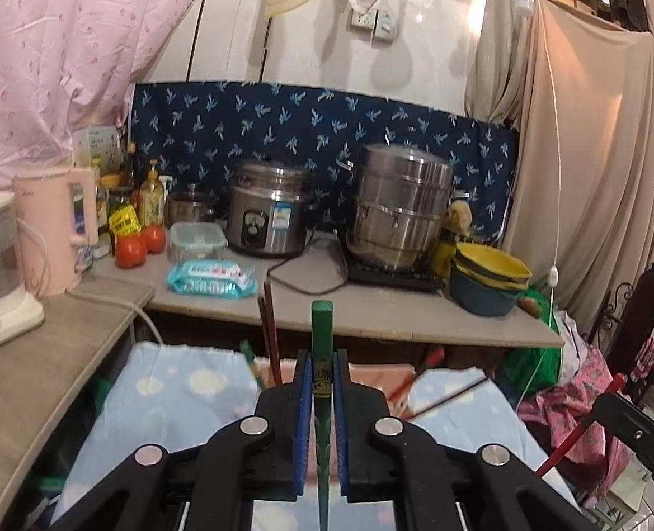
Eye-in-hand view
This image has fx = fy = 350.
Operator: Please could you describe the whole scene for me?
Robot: This is a home kitchen corner with a countertop holding cooking appliances, bottles, tomatoes, bowls and a blue pack of wipes. Dark blue patterned fabric lines the wall behind the counter, with pink fabric on the left and a beige curtain on the right. In the foreground, a black gripper is in front of a light blue cloth with pale spots.
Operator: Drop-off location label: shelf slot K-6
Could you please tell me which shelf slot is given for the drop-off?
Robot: Shelf slot K-6
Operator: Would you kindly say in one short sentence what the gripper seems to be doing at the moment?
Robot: It seems to be holding a thin green stick upright between its jaws.
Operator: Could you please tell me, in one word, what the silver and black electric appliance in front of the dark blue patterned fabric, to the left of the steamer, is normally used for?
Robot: Cooking
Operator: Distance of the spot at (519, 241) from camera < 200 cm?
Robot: yes
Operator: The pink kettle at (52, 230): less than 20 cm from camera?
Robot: no
